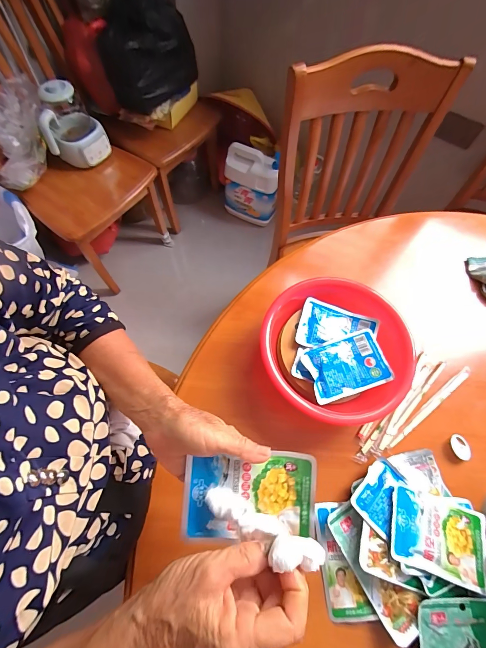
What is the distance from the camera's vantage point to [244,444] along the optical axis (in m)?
0.277

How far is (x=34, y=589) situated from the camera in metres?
0.209

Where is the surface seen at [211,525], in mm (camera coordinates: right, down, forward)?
(-31, 197, 292)

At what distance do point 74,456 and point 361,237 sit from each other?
59.2 cm

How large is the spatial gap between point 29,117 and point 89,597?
129.4 cm

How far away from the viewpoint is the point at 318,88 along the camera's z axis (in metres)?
0.663

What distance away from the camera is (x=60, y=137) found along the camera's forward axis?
1.017 metres

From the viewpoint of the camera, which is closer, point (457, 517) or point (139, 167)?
point (457, 517)

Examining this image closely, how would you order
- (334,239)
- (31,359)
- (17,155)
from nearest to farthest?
(31,359) → (334,239) → (17,155)

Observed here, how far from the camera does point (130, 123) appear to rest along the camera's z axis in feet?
3.709

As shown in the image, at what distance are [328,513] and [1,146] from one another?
137.4 centimetres

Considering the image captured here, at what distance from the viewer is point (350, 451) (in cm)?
45.5

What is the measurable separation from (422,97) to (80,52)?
3.577 feet

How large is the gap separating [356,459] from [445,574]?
153mm

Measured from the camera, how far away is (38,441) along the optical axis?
23.5cm

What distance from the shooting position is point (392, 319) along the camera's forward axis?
0.474 m

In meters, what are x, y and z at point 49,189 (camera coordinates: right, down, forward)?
(-0.688, -0.479, 1.058)

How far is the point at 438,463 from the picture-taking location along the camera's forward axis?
45.4cm

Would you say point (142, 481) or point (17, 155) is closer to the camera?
point (142, 481)

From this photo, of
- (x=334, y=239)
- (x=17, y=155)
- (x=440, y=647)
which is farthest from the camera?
(x=17, y=155)

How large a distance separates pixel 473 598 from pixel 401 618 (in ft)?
0.305

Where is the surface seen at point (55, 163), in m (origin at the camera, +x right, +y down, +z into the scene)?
(-0.705, -0.604, 1.119)

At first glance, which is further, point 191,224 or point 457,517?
point 191,224
